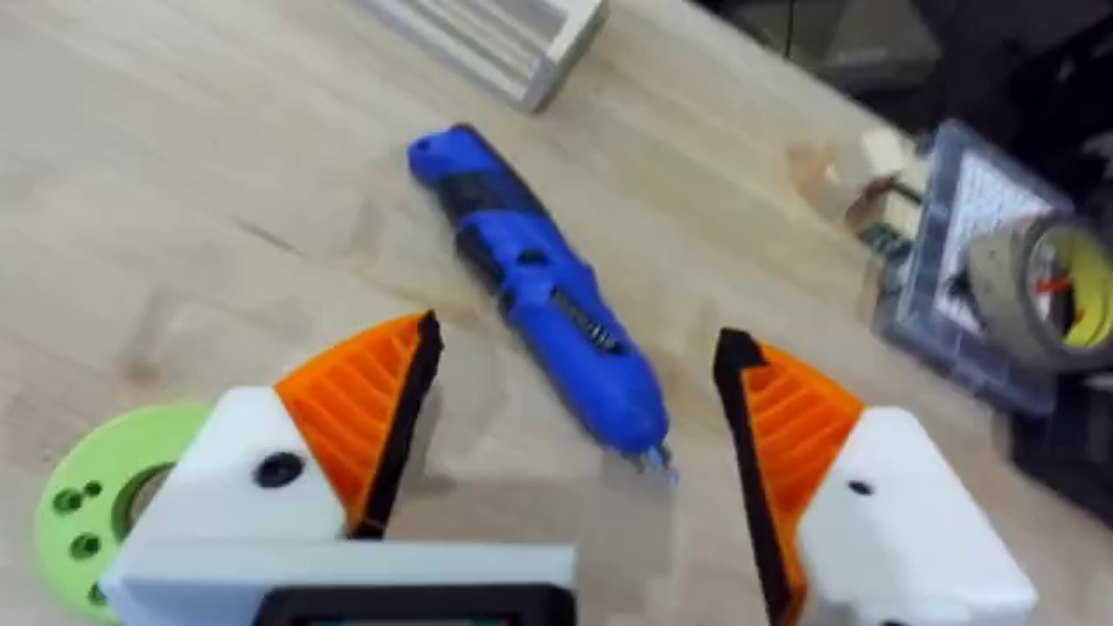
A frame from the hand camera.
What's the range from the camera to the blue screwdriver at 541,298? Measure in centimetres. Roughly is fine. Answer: 32 cm
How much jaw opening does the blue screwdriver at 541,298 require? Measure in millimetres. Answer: 52 mm
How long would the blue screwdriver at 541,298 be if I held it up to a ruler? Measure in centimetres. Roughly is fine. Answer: 22 cm
